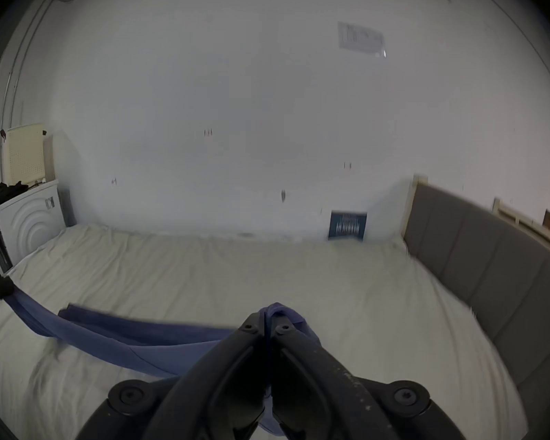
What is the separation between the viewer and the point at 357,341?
339 mm

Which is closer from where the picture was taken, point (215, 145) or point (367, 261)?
point (367, 261)

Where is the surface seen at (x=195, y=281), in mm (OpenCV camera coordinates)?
(-237, 183, 531)

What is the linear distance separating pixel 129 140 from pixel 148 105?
0.216 metres

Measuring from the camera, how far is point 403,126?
708 millimetres

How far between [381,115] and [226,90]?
26.76 inches

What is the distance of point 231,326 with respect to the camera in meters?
0.387

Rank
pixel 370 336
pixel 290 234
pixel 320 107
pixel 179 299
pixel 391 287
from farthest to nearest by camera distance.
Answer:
1. pixel 290 234
2. pixel 320 107
3. pixel 391 287
4. pixel 179 299
5. pixel 370 336

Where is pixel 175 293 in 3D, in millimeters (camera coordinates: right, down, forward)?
(-278, 202, 468)

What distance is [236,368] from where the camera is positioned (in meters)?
0.057

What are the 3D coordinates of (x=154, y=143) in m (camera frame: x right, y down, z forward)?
(-0.589, -0.386, 0.796)

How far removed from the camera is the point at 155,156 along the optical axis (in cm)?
81.9

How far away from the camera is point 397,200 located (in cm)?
82.6

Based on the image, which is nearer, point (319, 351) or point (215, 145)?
point (319, 351)

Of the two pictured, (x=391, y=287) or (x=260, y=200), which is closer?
(x=391, y=287)

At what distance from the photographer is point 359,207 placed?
85.6 cm

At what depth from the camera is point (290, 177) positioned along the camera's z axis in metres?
0.831

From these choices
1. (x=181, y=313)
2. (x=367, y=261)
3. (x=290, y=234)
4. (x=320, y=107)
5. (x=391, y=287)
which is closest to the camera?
(x=181, y=313)

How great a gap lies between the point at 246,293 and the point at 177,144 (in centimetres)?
73.7

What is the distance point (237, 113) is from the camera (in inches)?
29.37

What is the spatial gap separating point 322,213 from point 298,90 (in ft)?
1.818

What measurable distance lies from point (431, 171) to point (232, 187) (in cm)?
99.2

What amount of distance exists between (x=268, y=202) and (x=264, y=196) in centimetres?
3.5
